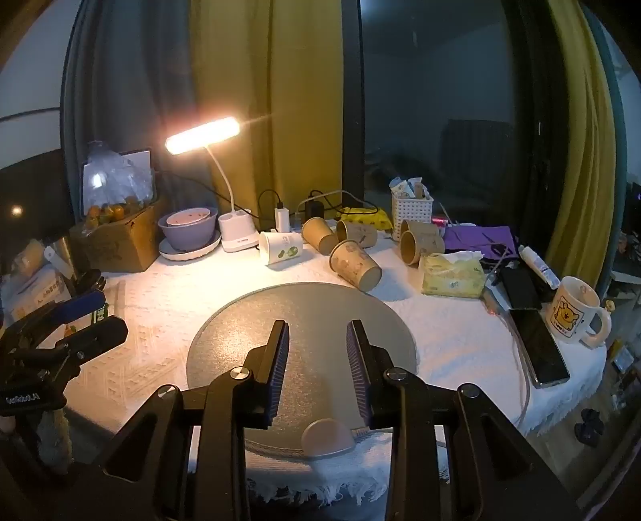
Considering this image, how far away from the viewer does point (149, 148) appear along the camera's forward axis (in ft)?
1.784

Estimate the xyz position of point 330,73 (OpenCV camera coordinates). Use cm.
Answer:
(3.0, -44.5, 45.7)

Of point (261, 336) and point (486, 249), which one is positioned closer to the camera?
point (261, 336)

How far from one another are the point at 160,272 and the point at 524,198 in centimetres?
135.1

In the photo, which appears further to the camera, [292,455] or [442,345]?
[442,345]

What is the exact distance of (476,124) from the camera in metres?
0.716

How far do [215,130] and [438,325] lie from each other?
534 millimetres

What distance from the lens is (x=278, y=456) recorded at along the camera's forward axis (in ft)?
0.615

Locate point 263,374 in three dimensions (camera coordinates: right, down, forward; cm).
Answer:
(-1.9, 3.8, 7.7)

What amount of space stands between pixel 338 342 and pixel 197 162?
0.567 meters

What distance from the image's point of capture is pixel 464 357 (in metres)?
0.280

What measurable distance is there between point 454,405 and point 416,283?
0.416m

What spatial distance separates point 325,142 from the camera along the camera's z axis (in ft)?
1.866

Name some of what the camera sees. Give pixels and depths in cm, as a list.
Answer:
- lit desk lamp [236,236]: 62.7 cm
- cardboard box [119,241]: 44.3 cm
- white basket [412,210]: 57.6 cm
- brown cup [355,265]: 42.6 cm
- round grey mat [300,332]: 34.9 cm
- white tablecloth [160,320]: 36.1 cm

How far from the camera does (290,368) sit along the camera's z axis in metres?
0.290

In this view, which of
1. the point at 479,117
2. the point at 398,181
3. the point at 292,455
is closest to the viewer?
the point at 292,455

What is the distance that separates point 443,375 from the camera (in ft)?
0.864

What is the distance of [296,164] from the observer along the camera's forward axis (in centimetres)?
59.6
